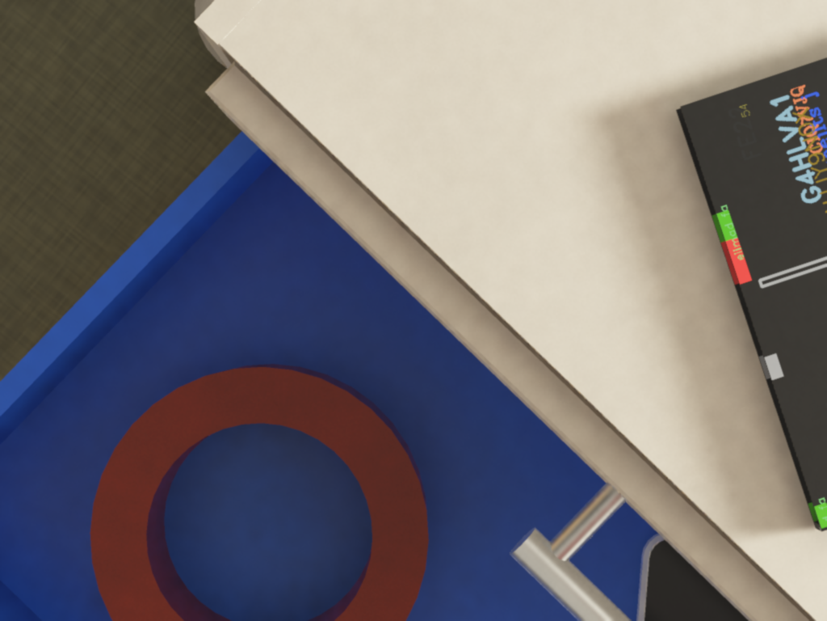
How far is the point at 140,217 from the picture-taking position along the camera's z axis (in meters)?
1.00

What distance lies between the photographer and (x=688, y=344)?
0.54m

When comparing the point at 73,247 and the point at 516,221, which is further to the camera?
the point at 73,247

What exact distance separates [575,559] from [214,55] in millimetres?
355

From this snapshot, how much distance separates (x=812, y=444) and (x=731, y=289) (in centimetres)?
4.7

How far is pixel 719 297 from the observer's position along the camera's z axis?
543mm

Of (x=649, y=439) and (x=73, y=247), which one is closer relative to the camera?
(x=649, y=439)

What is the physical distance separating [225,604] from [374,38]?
0.26m

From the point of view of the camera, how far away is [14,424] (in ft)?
2.31

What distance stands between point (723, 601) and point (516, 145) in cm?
23.7

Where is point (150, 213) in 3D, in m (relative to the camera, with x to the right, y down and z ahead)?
(-0.132, -0.048, 0.996)

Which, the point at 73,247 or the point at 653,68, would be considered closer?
the point at 653,68

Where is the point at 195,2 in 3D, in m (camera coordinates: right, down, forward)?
(-0.105, -0.148, 0.959)

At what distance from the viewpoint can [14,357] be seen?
99.5 cm

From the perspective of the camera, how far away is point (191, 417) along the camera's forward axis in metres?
0.67

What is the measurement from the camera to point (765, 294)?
1.749 feet

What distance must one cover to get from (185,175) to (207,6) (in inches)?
3.75

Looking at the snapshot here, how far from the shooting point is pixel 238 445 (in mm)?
717

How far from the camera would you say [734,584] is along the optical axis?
0.55m

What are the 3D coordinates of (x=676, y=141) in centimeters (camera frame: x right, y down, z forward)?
(7.2, -4.6, 54.3)

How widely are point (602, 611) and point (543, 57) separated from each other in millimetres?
165
